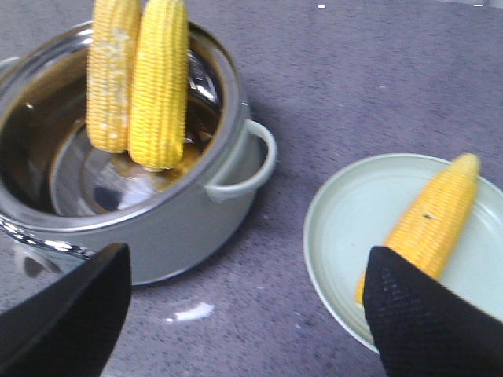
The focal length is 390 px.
1. How far away from the viewer does the brighter cob located at <425, 236> sit? Answer in a sentence.
The camera is separated from the brighter cob located at <425, 236> by 32.3 centimeters.
2. Quick one: depth of the white plate? Answer in a sentence.
In this image, the depth of the white plate is roughly 39.1 centimeters.
3. Compute the lateral displacement of the brighter cob located at <425, 236> from the center of the fingertips. Answer in a sentence.
Measured left/right from the fingertips, the brighter cob located at <425, 236> sits 14.3 centimeters to the right.
4. Based on this wrist cam shot, is the white plate left of where the TCP is now? (Y/N)
N
